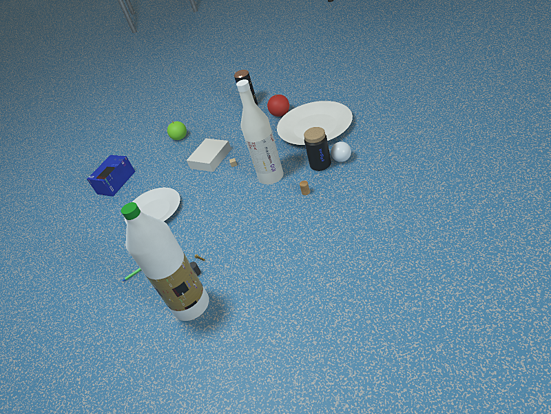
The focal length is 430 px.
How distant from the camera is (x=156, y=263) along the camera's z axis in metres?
0.810

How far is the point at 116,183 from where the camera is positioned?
1.358 metres

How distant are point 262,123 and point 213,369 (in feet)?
1.962

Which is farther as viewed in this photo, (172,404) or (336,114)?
(336,114)

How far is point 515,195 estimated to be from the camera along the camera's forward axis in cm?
98.6

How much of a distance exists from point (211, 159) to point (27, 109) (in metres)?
1.266

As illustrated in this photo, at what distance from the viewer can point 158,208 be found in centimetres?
125.0

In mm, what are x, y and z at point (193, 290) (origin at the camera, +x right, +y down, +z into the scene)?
(-174, 177, 906)

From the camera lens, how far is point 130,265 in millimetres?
1113

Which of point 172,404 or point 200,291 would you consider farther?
point 200,291

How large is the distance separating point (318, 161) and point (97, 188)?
0.709 m

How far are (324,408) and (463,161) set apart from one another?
28.28 inches

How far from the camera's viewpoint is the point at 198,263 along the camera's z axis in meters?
1.061

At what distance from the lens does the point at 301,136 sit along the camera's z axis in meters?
1.345

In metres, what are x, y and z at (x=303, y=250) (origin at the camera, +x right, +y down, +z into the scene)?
(0.066, 0.104, 1.013)

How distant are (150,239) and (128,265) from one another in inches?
14.76

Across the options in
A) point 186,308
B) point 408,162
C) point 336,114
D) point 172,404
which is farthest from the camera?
point 336,114

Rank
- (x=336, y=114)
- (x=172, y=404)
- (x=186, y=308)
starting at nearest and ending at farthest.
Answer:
1. (x=172, y=404)
2. (x=186, y=308)
3. (x=336, y=114)

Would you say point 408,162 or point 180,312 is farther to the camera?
point 408,162

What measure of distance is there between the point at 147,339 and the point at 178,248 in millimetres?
241

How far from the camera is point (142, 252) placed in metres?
0.788

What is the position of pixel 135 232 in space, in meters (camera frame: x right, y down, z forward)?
(-0.256, 0.047, 0.779)

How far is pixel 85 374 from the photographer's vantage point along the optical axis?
2.975ft
